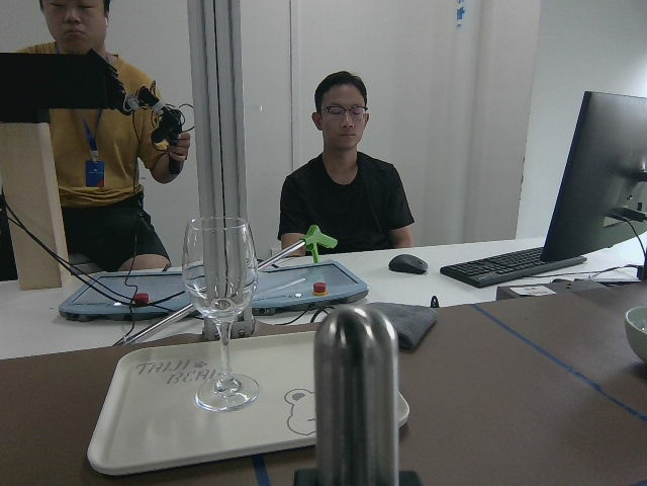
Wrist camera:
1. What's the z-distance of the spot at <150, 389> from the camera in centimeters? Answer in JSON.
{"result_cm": 53.6}
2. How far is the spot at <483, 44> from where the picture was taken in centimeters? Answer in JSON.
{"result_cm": 235.1}
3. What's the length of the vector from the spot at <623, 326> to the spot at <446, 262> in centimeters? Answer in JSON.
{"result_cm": 67.2}
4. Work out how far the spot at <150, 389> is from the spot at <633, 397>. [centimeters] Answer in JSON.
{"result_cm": 54.4}
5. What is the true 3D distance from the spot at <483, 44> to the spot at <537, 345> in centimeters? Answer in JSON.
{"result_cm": 211.8}
